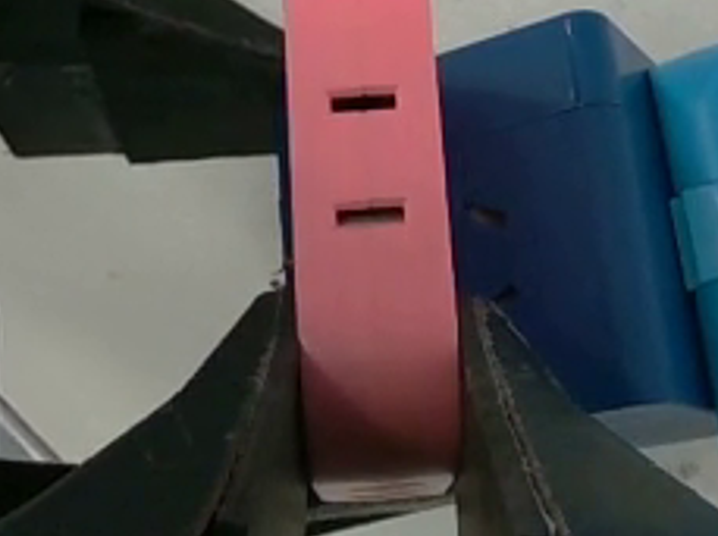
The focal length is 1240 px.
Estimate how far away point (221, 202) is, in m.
0.333
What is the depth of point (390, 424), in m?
0.129
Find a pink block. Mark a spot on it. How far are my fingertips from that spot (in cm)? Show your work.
Where the fingertips would meet: at (383, 328), depth: about 14.9 cm
Pink block: at (374, 239), depth: about 12.9 cm
Forward = object depth - fingertip depth = 12.9 - 14.9 = -2.0 cm
Right of the fingertips: about -0.1 cm
Down from the fingertips: about -1.2 cm
Total distance = sqrt(forward^2 + right^2 + down^2) = sqrt((-2.0)^2 + (-0.1)^2 + (-1.2)^2) = 2.3 cm
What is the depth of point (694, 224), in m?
0.171
